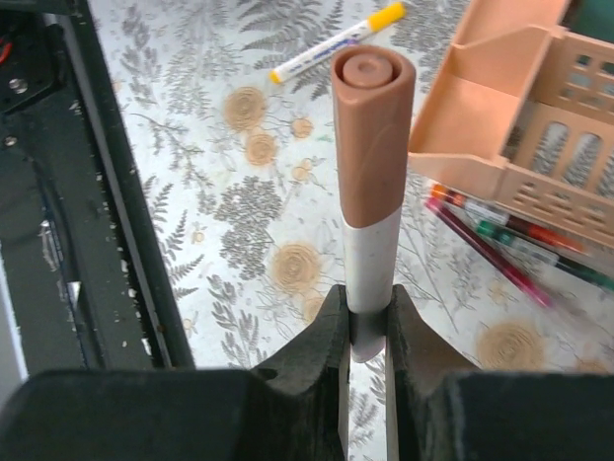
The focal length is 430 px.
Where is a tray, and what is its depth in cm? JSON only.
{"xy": [531, 78], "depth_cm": 23.1}
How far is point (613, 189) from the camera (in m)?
0.30
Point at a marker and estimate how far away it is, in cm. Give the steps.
Location: (510, 271)
Edges: (428, 200), (550, 306)
Span in pixels = sqrt((550 - 428)**2 + (306 - 200)**2) = 162 px
Actual span ~ 11.4 cm
Distance from the camera = focal length * actual span / span in pixels = 430 * 11.4 / 162 = 30.3 cm
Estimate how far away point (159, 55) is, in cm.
39.2
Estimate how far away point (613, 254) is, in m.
0.29
